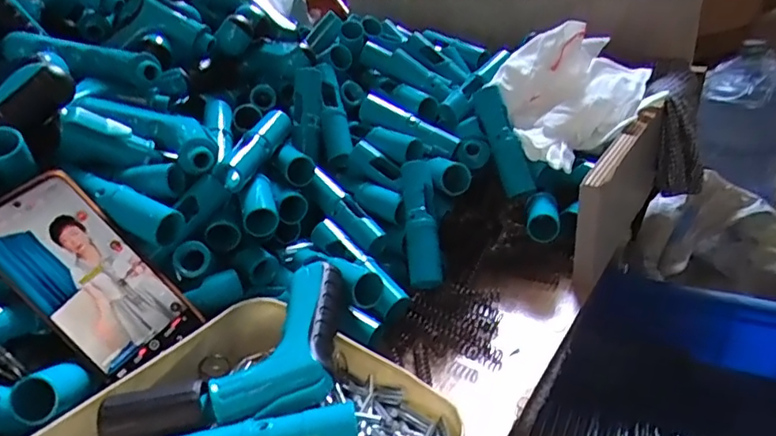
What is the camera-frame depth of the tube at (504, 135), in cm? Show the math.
Edges: (483, 87), (523, 194)
Physical span across the line of sight ≈ 11.8 cm
Span in pixels = √((523 − 483)² + (194 − 87)²) = 114 px
Focal length ≈ 550 px
Distance from the camera = focal length × physical span ÷ span in pixels = 550 × 11.8 ÷ 114 = 56.9 cm
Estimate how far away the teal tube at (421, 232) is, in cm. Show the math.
Edges: (413, 160), (427, 289)
Physical span across the line of sight ≈ 11.9 cm
Span in pixels = √((427 − 413)² + (289 − 160)²) = 130 px
Distance from the camera = focal length × physical span ÷ span in pixels = 550 × 11.9 ÷ 130 = 50.3 cm
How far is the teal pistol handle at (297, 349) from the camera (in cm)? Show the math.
Edges: (338, 270), (216, 424)
Physical span across the line of sight ≈ 13.4 cm
Span in pixels = √((338 − 216)² + (424 − 270)²) = 196 px
Distance from the camera = focal length × physical span ÷ span in pixels = 550 × 13.4 ÷ 196 = 37.6 cm
